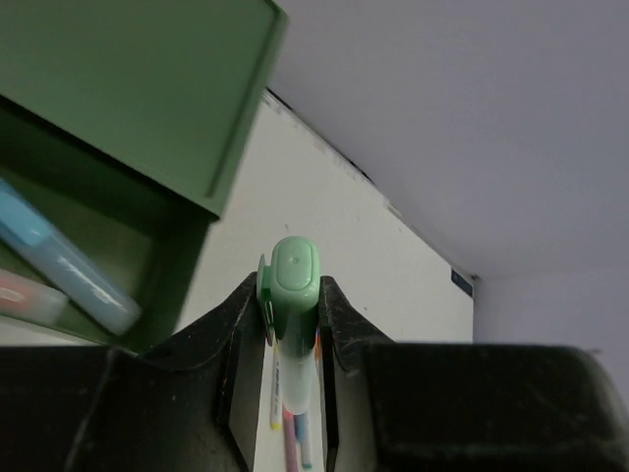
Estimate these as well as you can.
### Find the distance between the spot at column 200, row 237 and the camera. I need it in meters. Tell me briefly.
0.243 meters or so.

### am i right that the spot at column 49, row 217 is further from camera than the spot at column 95, row 101
Yes.

### How far away does the spot at column 140, row 122 sit from the point where this was shot (meters)? Tell me briefly.
Approximately 0.218 meters.

